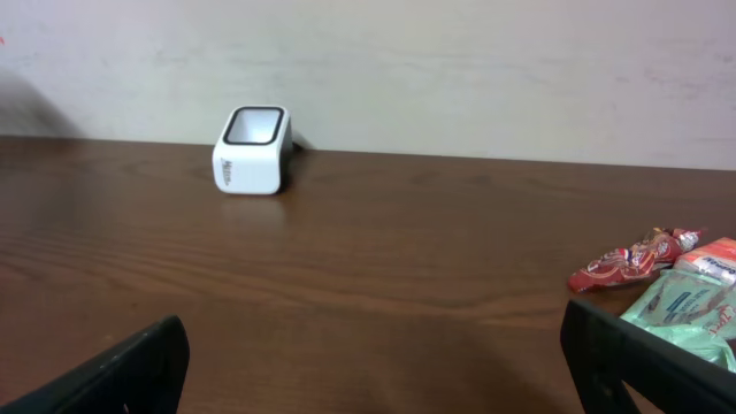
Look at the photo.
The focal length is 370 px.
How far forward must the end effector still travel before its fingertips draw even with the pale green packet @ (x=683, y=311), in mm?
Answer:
152
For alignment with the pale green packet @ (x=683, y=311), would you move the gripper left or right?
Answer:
right
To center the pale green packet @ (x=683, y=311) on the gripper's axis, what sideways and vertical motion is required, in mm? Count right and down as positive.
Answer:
242, 119
